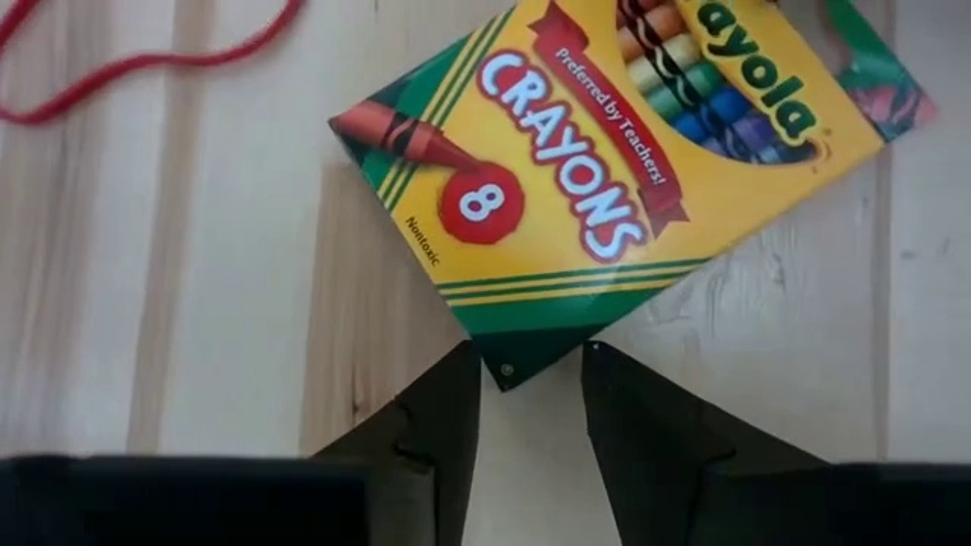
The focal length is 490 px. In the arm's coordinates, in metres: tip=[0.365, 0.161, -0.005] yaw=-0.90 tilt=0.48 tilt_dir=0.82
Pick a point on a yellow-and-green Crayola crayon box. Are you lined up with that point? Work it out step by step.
Yellow-and-green Crayola crayon box: at (612, 131)
Spot straight below the gripper: (533, 359)
Gap right in the picture ~ 0.016 m
Gap up in the picture ~ 0.047 m
Picture right, in the arm's axes = (cos(yaw), sin(yaw)) = (cos(-0.90), sin(-0.90)) = (0.622, -0.783)
Picture up, in the arm's axes = (-sin(yaw), cos(yaw)) = (0.783, 0.622)
Move = gap right * picture right + gap up * picture up = 0.016 * (0.622, -0.783) + 0.047 * (0.783, 0.622) = (0.047, 0.017) m
New position = tip + move = (0.365, 0.161) + (0.047, 0.017) = (0.412, 0.178) m
Distance to move = sqrt(0.047**2 + 0.017**2) = 0.050 m
Lined up (within 0.02 m)? 0.050 >= 0.02, so no
